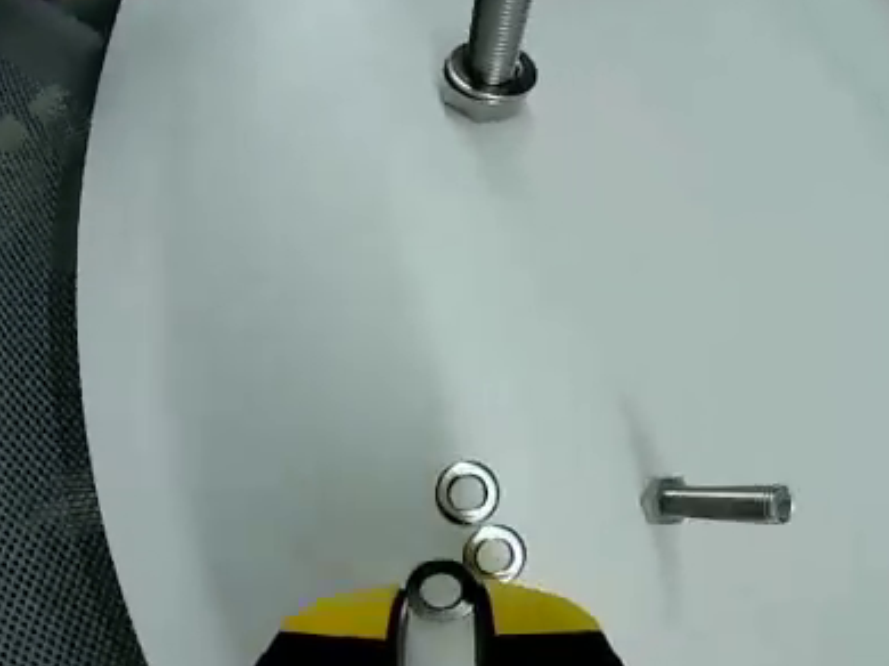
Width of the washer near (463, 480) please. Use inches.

0.7 inches

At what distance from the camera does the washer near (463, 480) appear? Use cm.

14.5 centimetres

